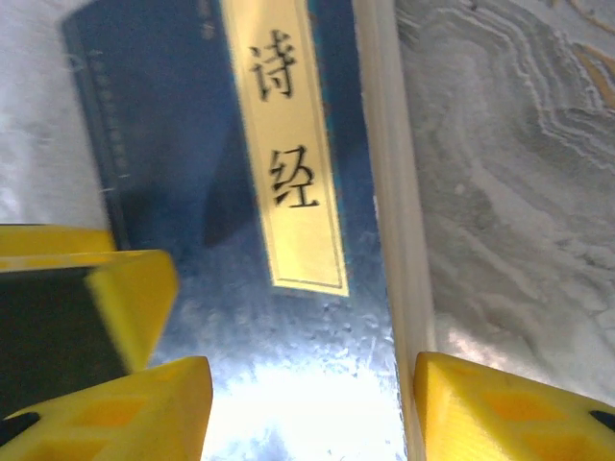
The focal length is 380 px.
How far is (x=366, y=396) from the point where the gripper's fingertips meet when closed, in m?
0.027

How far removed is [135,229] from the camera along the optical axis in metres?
0.156

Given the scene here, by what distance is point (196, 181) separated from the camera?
12.9 centimetres

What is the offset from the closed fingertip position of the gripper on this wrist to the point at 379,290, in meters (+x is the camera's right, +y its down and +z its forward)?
(0.018, -0.020, 0.007)

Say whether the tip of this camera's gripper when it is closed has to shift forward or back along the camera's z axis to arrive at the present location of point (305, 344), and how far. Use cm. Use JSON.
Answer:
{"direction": "forward", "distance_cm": 2.5}

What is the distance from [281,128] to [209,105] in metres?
0.029

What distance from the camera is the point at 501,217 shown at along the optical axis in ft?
0.316

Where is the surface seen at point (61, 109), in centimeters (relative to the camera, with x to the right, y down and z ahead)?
(-11.7, -5.7, 17.6)

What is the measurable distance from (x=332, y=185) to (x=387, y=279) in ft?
0.094

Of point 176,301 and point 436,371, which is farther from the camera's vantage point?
point 176,301

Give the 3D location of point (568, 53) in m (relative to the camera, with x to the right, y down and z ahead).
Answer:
(0.058, -0.040, 0.083)

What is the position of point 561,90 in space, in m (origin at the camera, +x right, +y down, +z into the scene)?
(0.058, -0.032, 0.085)

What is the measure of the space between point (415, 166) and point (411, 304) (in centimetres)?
3.8

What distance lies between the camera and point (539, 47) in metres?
0.085

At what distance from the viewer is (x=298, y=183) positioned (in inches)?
4.17

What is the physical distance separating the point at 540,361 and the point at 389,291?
45mm

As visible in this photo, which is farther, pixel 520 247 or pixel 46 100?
pixel 46 100

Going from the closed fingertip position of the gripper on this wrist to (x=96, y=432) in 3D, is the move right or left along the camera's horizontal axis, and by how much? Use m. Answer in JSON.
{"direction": "left", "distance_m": 0.035}

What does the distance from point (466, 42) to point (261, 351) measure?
0.111 metres

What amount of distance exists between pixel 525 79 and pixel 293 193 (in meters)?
0.064

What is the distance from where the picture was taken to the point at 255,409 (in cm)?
14.2

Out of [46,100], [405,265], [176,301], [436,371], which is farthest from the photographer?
[46,100]

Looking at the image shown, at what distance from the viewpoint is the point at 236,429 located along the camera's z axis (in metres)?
0.152

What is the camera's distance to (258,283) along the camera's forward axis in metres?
0.124

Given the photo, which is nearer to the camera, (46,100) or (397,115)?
(397,115)

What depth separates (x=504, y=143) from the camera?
93 mm

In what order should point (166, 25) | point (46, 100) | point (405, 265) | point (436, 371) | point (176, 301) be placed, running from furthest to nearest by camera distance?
point (46, 100), point (176, 301), point (166, 25), point (405, 265), point (436, 371)
